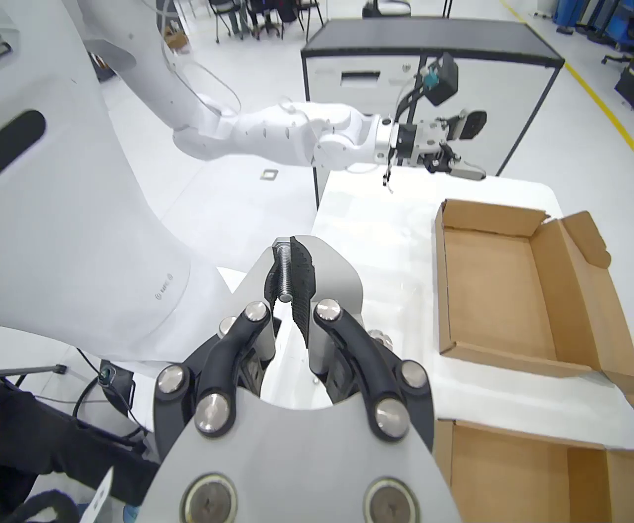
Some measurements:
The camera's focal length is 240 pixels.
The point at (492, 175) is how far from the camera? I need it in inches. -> 33.0 in from the camera.
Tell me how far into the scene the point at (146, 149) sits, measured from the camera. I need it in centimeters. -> Depth: 228.1 cm.
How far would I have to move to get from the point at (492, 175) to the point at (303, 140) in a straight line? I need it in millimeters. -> roughly 821 mm
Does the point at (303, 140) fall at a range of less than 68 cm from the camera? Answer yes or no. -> Yes.
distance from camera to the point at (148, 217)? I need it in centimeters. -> Roughly 32.1 cm.
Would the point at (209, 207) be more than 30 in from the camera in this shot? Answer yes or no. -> Yes.
